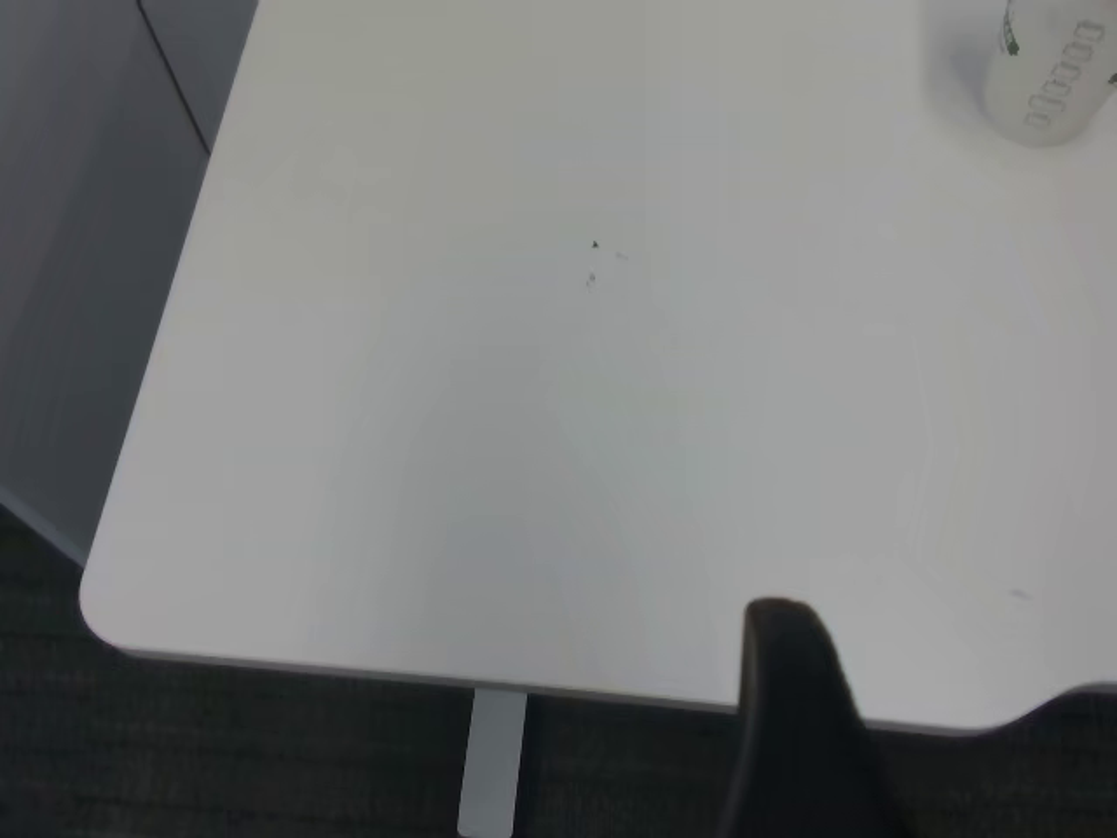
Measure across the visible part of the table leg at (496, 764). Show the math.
Real size: about 6.4 cm
Edges: (467, 762), (517, 767)
Apparent size = sqrt((517 - 467)^2 + (767 - 762)^2) = 50 px
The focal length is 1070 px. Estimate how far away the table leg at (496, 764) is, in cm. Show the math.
Distance = focal length * real size / apparent size = 1070 * 6.4 / 50 = 137.0 cm
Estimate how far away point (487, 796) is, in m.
1.337
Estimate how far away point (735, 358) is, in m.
0.548
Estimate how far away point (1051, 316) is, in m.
0.552
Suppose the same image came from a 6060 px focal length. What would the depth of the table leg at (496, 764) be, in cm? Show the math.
Distance = focal length * real size / apparent size = 6060 * 6.4 / 50 = 775.7 cm
